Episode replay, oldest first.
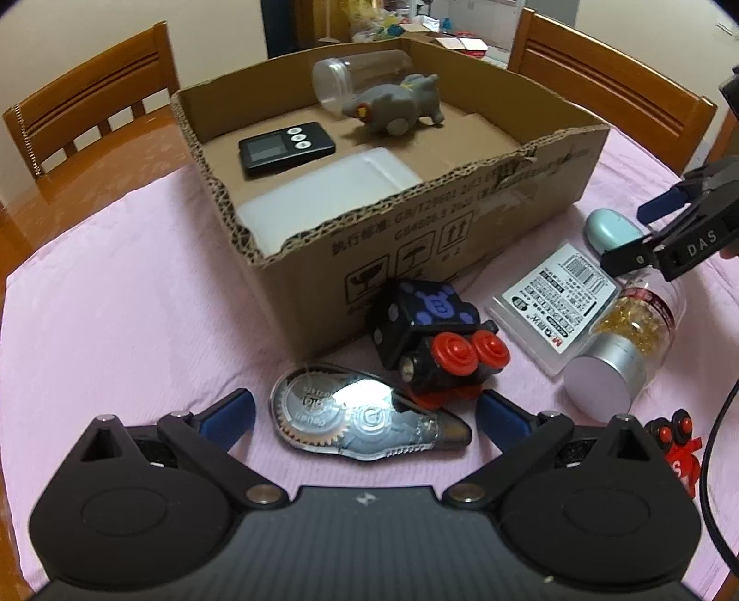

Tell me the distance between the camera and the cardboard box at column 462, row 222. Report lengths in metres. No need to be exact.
0.15 meters
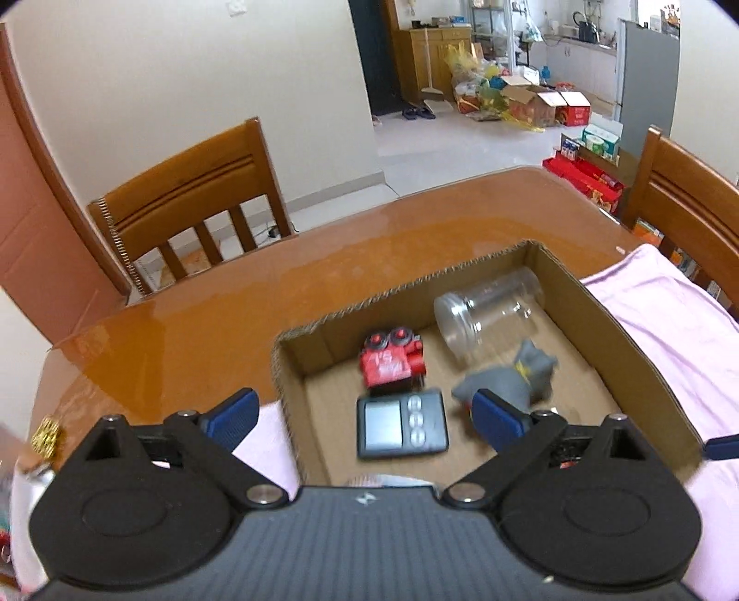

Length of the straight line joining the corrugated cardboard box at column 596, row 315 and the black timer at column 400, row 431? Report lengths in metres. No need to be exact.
0.18 meters
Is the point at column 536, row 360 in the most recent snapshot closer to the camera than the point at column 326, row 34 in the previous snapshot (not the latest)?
Yes
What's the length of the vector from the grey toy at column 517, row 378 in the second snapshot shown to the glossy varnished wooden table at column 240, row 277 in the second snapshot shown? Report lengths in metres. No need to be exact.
0.36 meters
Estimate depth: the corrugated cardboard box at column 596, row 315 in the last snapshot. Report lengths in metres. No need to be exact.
0.23 meters
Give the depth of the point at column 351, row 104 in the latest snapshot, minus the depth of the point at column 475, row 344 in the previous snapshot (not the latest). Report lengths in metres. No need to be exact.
1.55 meters
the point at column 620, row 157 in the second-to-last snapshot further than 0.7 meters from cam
No
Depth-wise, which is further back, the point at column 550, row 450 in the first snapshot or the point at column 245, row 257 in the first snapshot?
The point at column 245, row 257 in the first snapshot
